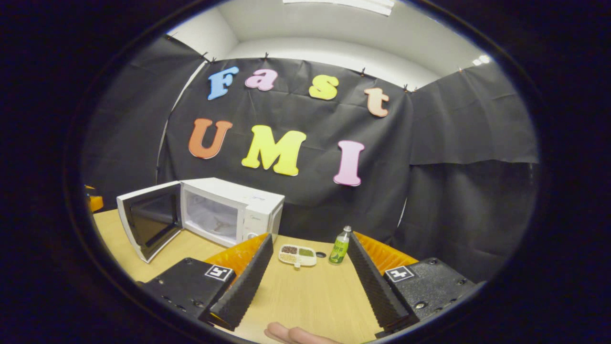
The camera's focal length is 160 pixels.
am i right that pixel (193, 240) is further from camera than pixel (261, 155)
Return JSON.
=> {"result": false}
distance camera the green bottle at (340, 246)
Use cm. A rough figure will do. Return JSON.
=> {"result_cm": 57}
Which has the larger distance to the camera, the microwave at (229, 210) or pixel (271, 271)? Return JSON.
=> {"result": "microwave at (229, 210)"}
What's the spatial distance between the green bottle at (340, 246) and the microwave at (229, 210)? Use cm. A rough figure will do. Return JSON.
=> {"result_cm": 48}
From where this photo was taken, how far away is pixel (205, 151)? Use cm. A rough figure will do. Return JSON.
=> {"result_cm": 82}
